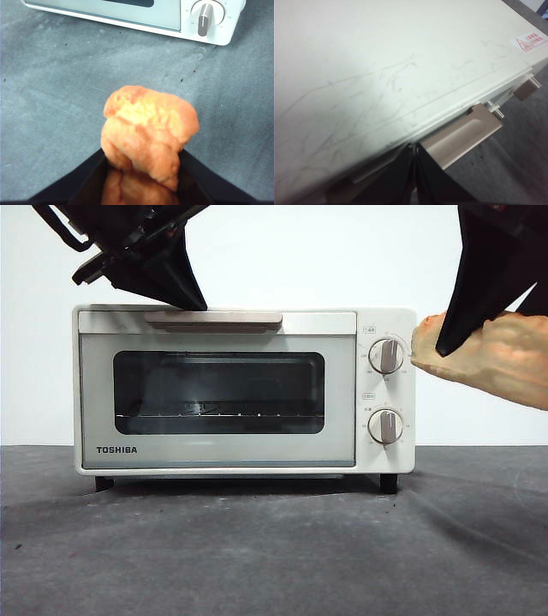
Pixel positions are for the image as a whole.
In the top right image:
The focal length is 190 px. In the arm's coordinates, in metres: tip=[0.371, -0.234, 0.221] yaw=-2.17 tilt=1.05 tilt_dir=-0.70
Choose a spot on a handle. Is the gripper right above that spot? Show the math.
Handle: at (464, 136)
Spot straight below the gripper: (414, 142)
Gap right in the picture ≈ 0.038 m
Gap up in the picture ≈ 0.009 m
Picture right, in the arm's axes = (cos(yaw), sin(yaw)) = (cos(-2.17), sin(-2.17)) = (-0.564, -0.826)
Picture up, in the arm's axes = (-sin(yaw), cos(yaw)) = (0.826, -0.564)
Move = gap right * picture right + gap up * picture up = 0.038 * (-0.564, -0.826) + 0.009 * (0.826, -0.564) = (-0.014, -0.036) m
Goal = tip + move = (0.371, -0.234) + (-0.014, -0.036) = (0.357, -0.270) m
Distance to move = sqrt((-0.014)^2 + (-0.036)^2) = 0.039 m
Lined up (within 0.02 m)? 0.039 >= 0.02, so no
